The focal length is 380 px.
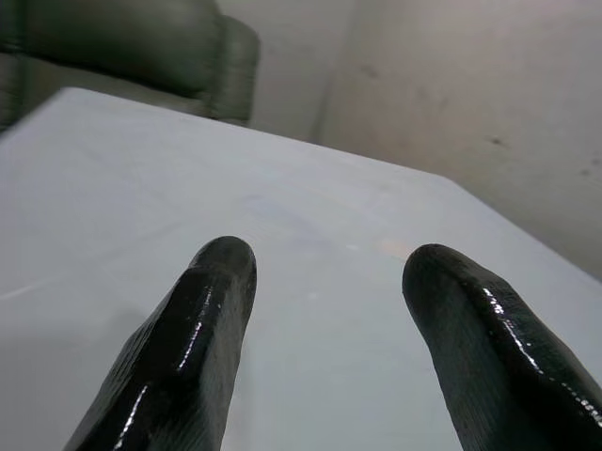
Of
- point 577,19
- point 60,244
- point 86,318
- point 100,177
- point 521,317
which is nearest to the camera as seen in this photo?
point 521,317

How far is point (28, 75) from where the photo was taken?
101.6cm

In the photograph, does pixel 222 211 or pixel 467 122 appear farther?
pixel 467 122

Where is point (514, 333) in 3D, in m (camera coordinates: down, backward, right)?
(0.018, -0.063, 0.034)

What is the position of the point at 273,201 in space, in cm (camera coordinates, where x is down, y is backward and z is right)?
(-2.7, -43.5, -3.8)

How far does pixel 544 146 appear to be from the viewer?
82.4 centimetres

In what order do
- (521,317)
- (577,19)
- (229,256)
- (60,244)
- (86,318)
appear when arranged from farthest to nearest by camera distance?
(577,19)
(60,244)
(86,318)
(229,256)
(521,317)

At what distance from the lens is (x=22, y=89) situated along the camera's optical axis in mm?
1009

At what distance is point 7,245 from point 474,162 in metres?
0.926

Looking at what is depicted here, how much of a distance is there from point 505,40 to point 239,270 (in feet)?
3.439

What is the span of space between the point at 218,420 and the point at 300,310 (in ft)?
0.669

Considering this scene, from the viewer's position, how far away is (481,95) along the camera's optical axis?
3.062ft

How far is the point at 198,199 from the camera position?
0.378m

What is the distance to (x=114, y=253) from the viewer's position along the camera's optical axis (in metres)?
0.261

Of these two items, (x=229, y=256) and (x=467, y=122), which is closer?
(x=229, y=256)

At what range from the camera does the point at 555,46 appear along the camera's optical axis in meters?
0.829

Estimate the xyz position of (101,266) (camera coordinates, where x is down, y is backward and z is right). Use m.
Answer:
(0.026, -0.246, -0.133)

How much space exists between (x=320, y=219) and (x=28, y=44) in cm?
106.2

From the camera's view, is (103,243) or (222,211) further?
(222,211)

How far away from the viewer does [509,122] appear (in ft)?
2.862

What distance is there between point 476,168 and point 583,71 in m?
0.279

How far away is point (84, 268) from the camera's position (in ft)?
0.783

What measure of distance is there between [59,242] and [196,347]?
0.243m
